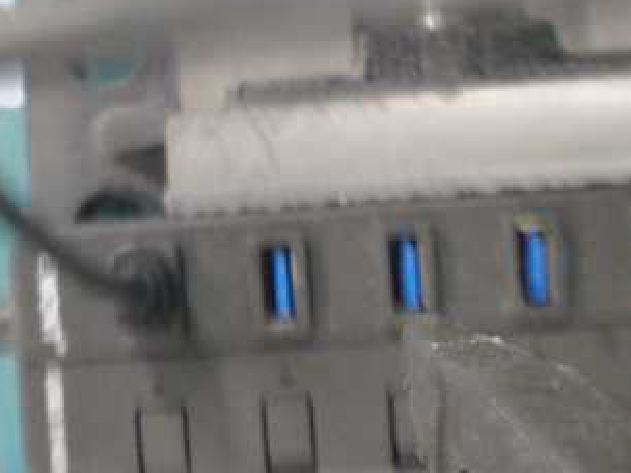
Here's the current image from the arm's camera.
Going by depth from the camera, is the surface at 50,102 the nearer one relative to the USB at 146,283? no
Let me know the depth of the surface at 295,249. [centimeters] 22.2 centimeters or so.
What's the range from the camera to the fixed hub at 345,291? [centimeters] The camera is 22.2 centimeters from the fixed hub at 345,291.
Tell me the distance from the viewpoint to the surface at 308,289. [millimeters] Depth: 221 millimeters.
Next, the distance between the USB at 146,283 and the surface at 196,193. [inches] About 0.8 inches, straight-line.
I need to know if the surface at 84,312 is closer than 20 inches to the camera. yes
